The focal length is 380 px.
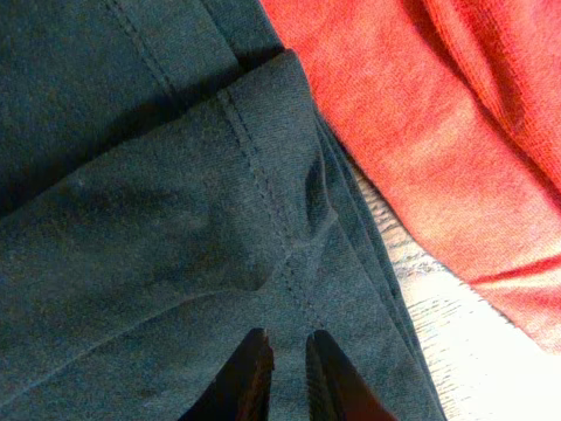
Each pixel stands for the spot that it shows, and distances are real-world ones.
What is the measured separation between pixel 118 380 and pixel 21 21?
0.114m

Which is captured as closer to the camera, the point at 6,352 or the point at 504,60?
the point at 504,60

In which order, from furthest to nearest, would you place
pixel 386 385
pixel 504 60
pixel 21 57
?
pixel 386 385 → pixel 21 57 → pixel 504 60

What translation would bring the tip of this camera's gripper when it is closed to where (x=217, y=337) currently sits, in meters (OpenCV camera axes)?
(-0.022, 0.008, 0.032)

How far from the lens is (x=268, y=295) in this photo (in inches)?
4.90

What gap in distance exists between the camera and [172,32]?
106 millimetres

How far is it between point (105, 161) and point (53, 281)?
4.0 centimetres

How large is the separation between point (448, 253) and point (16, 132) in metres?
0.137

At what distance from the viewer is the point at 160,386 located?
130mm

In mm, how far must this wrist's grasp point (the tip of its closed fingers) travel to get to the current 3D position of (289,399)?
50

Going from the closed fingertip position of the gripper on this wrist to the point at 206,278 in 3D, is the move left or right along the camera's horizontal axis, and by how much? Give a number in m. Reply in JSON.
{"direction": "left", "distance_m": 0.024}

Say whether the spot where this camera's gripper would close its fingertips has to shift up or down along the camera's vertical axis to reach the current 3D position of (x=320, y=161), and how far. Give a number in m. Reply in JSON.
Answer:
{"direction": "up", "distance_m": 0.048}

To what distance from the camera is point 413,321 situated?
0.130 metres

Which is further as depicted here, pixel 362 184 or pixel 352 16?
pixel 362 184

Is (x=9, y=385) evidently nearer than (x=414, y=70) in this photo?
No

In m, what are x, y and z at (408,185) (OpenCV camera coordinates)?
(0.037, -0.007, 0.109)

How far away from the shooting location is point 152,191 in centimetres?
10.3

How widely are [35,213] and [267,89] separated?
7.3cm

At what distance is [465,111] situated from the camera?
9.9 centimetres

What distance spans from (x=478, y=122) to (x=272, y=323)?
8.7 centimetres

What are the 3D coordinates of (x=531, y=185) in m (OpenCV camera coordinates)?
(0.068, -0.007, 0.101)

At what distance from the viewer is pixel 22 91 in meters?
0.112

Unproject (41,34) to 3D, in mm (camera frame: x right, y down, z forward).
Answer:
(-68, -50, 108)

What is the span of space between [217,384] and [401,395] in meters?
0.093

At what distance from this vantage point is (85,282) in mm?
113

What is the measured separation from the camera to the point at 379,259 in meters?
0.124

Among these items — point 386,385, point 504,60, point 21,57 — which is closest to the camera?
point 504,60
